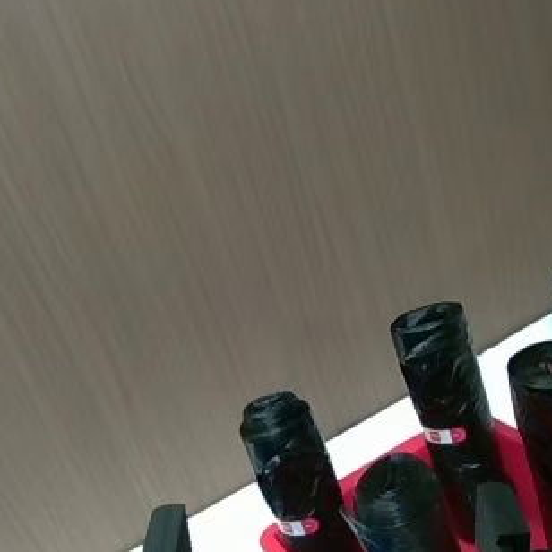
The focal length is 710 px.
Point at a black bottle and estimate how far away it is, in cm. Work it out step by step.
Position in the image: (287, 452)
Edges: (278, 526), (341, 503)
Span in pixels = √((341 − 278)² + (526 − 503)²) = 67 px
Actual span ≈ 3.8 cm
Depth = focal length × actual span / span in pixels = 710 × 3.8 / 67 = 40.3 cm
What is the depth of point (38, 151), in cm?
50.0
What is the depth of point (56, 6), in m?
0.489
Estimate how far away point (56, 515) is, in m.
0.554
